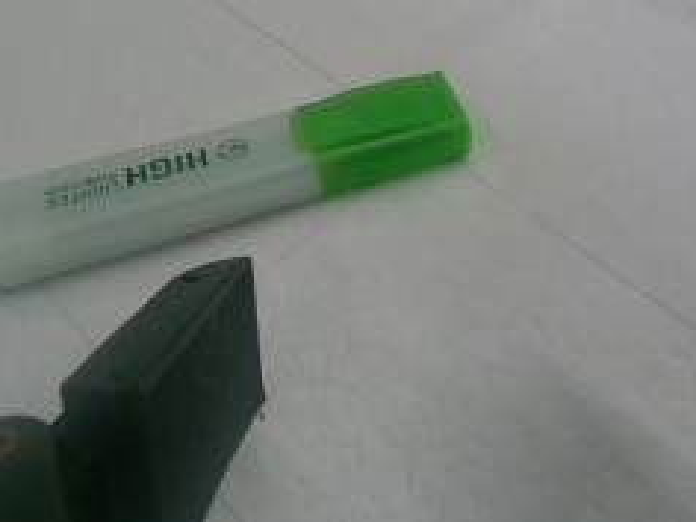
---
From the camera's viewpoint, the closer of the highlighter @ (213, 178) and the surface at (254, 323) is the surface at (254, 323).
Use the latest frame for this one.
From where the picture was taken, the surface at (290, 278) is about one hundred fifty-six millimetres away.
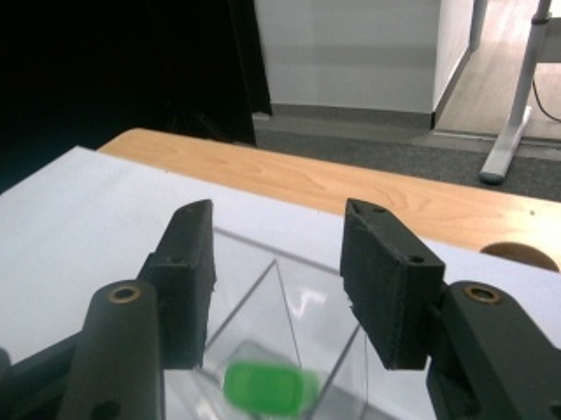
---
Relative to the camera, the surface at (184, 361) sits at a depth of eighty millimetres.
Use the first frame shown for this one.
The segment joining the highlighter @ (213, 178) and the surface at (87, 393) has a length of ninety-four millimetres.
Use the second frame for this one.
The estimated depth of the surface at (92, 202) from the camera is four hundred millimetres.
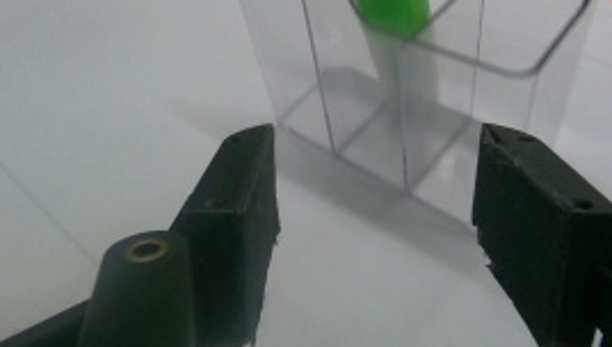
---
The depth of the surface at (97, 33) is three hundred fifty-three millimetres.
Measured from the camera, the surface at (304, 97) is two hundred twenty-four millimetres away.
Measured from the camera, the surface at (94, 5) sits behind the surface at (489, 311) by one hundred ninety-four millimetres.
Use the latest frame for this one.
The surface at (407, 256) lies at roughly two hundred four millimetres from the camera.
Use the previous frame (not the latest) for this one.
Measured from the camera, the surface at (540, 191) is one thousand two hundred fourteen millimetres away.
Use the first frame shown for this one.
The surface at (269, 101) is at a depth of one hundred eighty-nine millimetres.
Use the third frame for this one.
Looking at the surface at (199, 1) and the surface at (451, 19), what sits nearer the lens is the surface at (451, 19).
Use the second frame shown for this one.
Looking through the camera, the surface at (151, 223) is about three hundred fifty-seven millimetres away.
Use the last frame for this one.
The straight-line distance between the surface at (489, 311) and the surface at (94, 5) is three hundred fifty millimetres.
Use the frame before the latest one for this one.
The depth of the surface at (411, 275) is seventy-five millimetres.
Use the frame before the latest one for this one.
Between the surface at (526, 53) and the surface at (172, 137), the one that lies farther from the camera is the surface at (526, 53).
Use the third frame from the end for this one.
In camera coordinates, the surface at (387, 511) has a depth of one hundred twenty-five millimetres.
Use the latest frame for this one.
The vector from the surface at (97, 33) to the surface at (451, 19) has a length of two hundred seventy millimetres.
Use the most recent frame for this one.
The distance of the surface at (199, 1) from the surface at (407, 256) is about two hundred fifty-two millimetres.
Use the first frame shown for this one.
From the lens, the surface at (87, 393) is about sixty-nine millimetres away.
